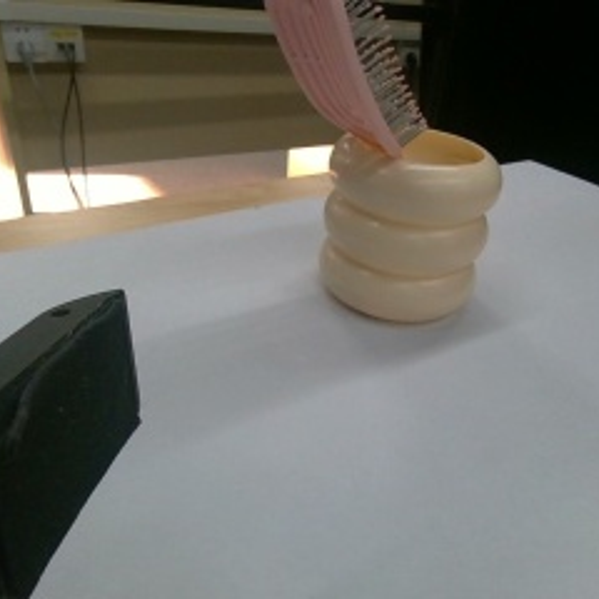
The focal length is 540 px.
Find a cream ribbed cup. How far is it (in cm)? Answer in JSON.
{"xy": [408, 203], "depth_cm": 29.3}
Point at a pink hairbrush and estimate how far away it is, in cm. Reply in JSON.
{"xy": [335, 41], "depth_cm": 23.5}
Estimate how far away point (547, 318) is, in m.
0.366
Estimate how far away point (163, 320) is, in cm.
31.6
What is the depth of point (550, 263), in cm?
43.9
